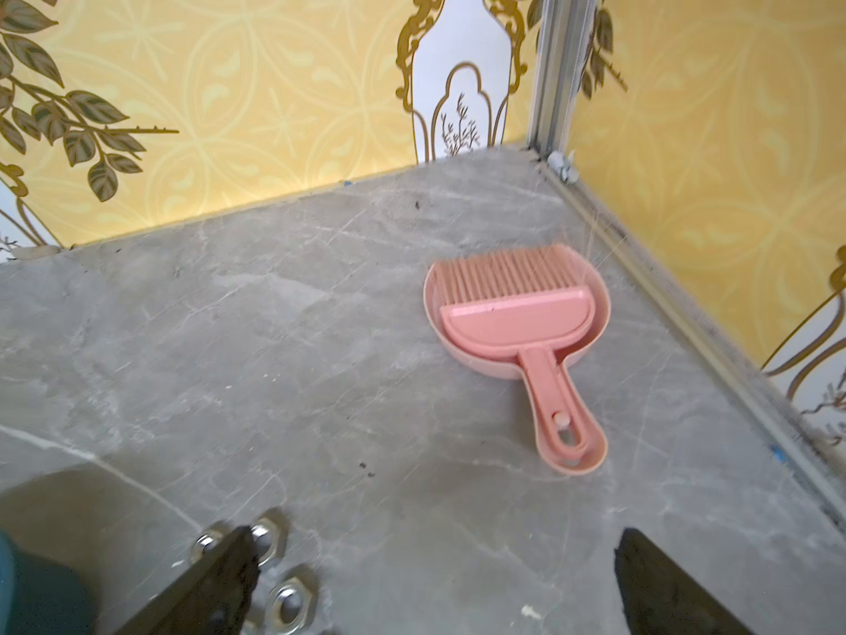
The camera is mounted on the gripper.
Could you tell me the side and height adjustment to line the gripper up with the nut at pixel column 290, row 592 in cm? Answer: 8.1 centimeters left, 13.2 centimeters down.
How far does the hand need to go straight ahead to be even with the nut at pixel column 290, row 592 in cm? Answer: About 6.7 centimeters.
